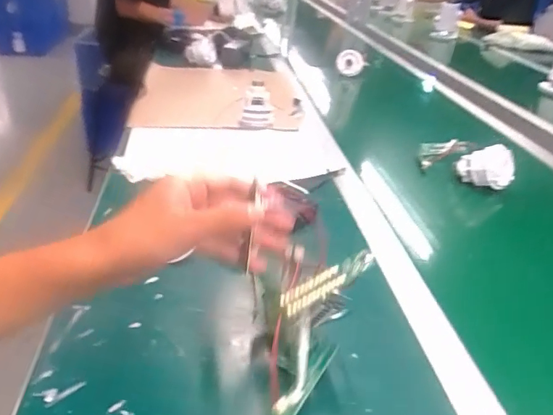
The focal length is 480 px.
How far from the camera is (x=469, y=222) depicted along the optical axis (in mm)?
779

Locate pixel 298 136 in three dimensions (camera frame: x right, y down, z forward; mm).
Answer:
(42, -132, 896)

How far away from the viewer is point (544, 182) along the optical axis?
27.41 inches

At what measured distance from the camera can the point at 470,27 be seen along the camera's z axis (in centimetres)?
175.1

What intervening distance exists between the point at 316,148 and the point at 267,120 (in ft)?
0.357

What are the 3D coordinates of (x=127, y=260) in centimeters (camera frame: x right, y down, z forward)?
(-10.9, 3.9, 35.0)

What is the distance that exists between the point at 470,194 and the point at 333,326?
42.3 cm

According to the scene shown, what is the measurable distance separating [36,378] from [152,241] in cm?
16.0

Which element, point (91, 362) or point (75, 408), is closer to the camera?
point (75, 408)

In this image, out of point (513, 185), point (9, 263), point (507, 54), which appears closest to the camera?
point (9, 263)

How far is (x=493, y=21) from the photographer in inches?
69.30

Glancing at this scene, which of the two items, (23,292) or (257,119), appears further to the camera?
(257,119)

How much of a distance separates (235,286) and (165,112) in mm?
804

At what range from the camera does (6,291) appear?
33.9cm

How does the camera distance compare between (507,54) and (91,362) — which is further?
(507,54)

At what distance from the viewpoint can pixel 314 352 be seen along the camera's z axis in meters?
0.400

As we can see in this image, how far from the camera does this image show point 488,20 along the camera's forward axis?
175.4 centimetres

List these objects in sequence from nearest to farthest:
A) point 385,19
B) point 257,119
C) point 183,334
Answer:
point 183,334
point 257,119
point 385,19

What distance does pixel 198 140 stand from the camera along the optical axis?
93.1 cm

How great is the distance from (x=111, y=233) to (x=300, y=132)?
597 mm

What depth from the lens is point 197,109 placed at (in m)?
1.200

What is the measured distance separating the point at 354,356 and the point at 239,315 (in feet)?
0.372

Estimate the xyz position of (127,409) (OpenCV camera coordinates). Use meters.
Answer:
(-0.115, 0.156, 0.370)
